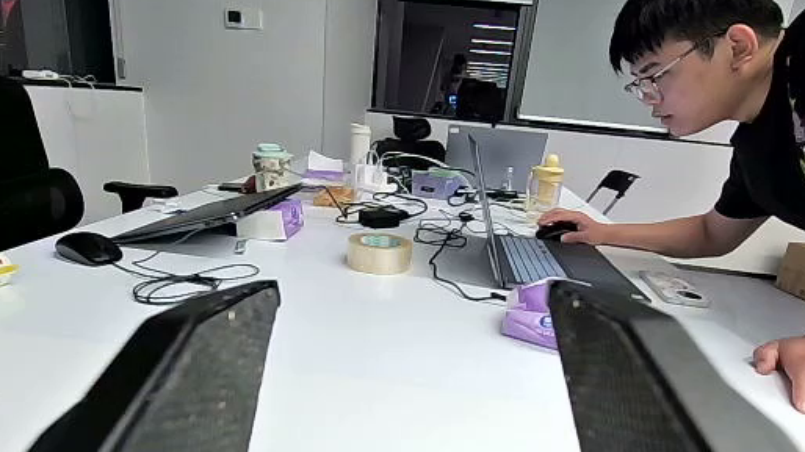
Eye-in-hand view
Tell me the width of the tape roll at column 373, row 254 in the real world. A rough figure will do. 10 cm
